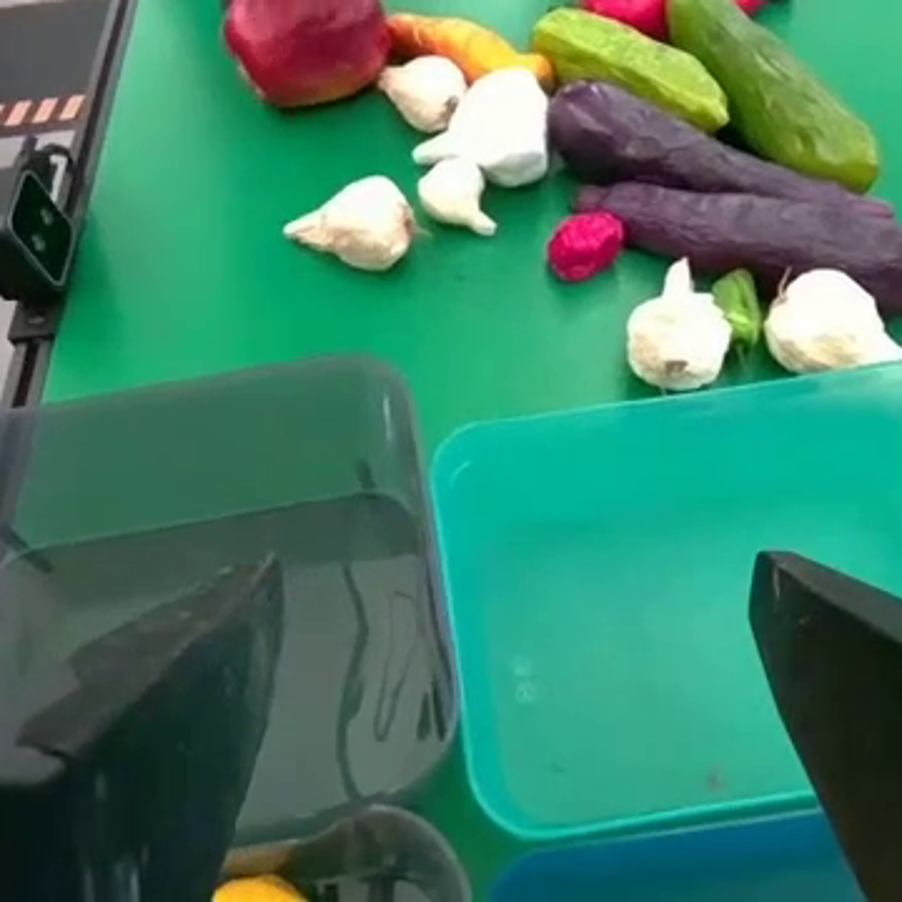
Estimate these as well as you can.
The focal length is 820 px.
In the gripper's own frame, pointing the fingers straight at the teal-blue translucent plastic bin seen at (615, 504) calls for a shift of 0.051 m right and 0.074 m down.
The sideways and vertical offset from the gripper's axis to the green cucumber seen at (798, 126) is 0.150 m right and 0.066 m up.
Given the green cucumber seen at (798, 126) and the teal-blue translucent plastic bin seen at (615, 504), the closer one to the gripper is the teal-blue translucent plastic bin.
